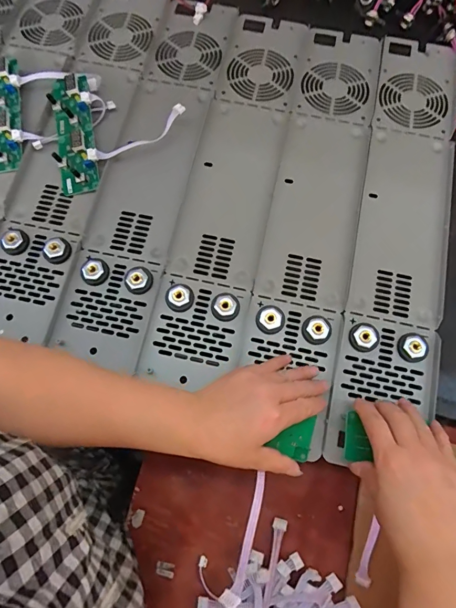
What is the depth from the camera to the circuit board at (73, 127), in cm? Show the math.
Edges: (68, 74), (79, 194)
Real size across the view ~ 14.8 cm
Size in pixels = sqrt((79 - 68)**2 + (194 - 74)**2) = 121 px
Focal length ~ 380 px
Distance from the camera = focal length * real size / size in pixels = 380 * 14.8 / 121 = 46.5 cm
